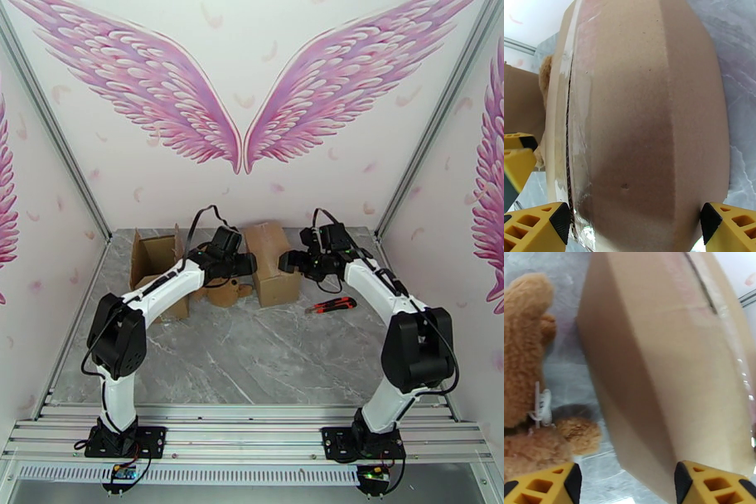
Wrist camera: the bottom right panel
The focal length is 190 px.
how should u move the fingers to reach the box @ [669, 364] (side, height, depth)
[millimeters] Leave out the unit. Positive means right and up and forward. [+19, +45, +35]
